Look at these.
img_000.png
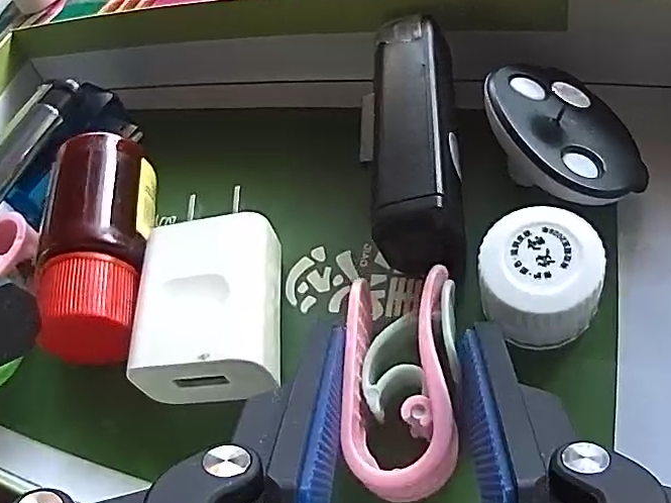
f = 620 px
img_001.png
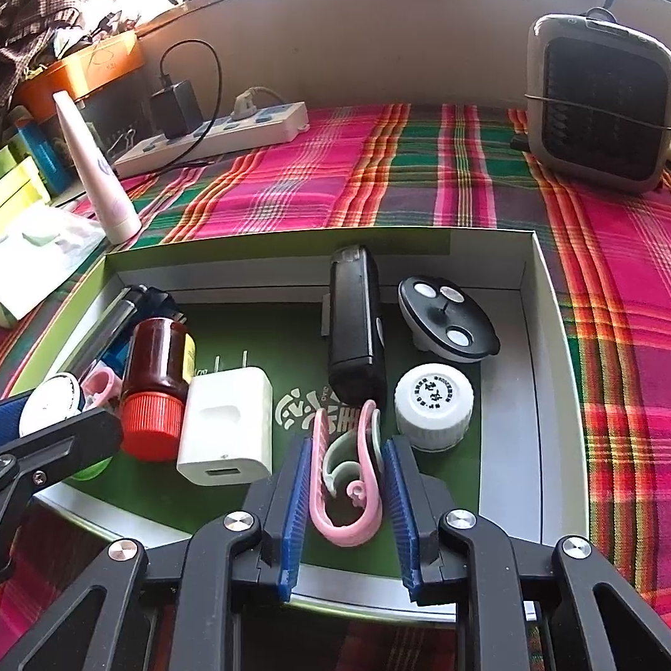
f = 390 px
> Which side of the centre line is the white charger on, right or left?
left
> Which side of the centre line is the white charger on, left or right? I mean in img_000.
left
